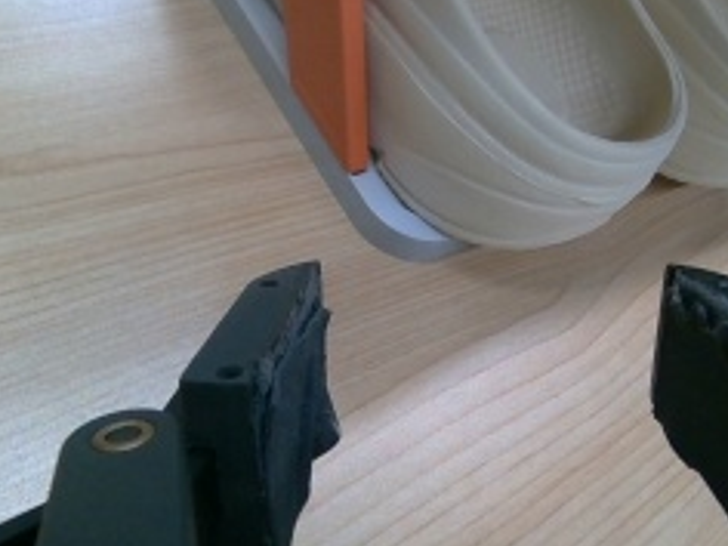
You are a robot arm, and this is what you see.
Which has the lower depth value, pixel <242, 380> or the beige slippers at pixel <544, 75>? pixel <242, 380>
how far away is pixel <257, 263> from the camera in this shot
Roughly is fine. Write numbers in words. one hundred ninety-five millimetres
In terms of depth, which comes first from the camera: pixel <470, 202> or pixel <492, 276>? pixel <470, 202>
Compute the depth of pixel <35, 183> in camera coordinates. Roughly is fine. Write numbers in words. one hundred eighty-seven millimetres
Estimate the camera's range to pixel <396, 134>. Roughly is fine. Write numbers in words. one hundred ninety-six millimetres
What's the camera depth reading for pixel <504, 417>? Roughly is fine. Write numbers in words. one hundred ninety-five millimetres
Tell me how far it is between pixel <242, 380> and the beige slippers at pixel <544, 75>. Roughly is fine. Write numbers in words. one hundred seventy-four millimetres
Tell me how far it is between pixel <492, 276> and pixel <470, 202>. Roughly is fine. Write numbers in words. thirty-eight millimetres
